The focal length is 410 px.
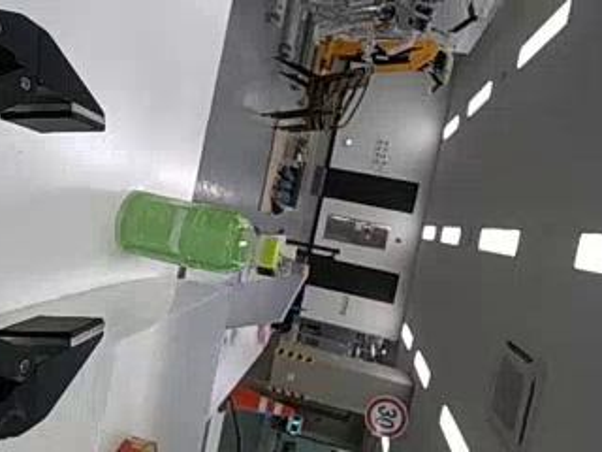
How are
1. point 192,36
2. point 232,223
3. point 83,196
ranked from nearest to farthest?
point 83,196
point 232,223
point 192,36

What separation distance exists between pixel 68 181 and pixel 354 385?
27.719 feet

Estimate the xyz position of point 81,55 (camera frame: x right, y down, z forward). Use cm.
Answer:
(-16.1, -12.6, 28.9)

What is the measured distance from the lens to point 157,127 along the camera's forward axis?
0.418 meters

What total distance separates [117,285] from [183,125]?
204 mm

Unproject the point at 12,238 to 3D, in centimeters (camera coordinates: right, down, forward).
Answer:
(-19.1, 0.8, 25.8)

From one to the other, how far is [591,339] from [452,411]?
117.51 inches

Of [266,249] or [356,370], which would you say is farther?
[356,370]

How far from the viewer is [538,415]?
3272mm

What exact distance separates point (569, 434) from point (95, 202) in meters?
3.524

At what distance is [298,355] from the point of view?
8.310 meters

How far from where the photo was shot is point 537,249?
3956mm

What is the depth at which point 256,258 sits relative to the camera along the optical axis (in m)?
0.386

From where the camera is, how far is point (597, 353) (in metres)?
2.749

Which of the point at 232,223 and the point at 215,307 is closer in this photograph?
the point at 232,223

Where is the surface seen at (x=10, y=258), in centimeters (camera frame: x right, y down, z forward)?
(-19.4, 2.2, 26.0)

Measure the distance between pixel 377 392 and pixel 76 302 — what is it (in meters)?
8.433

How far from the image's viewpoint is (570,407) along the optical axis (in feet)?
9.523

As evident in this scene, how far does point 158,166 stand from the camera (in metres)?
0.440

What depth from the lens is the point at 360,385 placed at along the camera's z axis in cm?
802.1

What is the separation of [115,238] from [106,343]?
5.96 inches

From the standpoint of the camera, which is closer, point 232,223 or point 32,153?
point 32,153

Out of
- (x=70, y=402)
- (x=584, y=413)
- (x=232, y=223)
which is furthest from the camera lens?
(x=584, y=413)
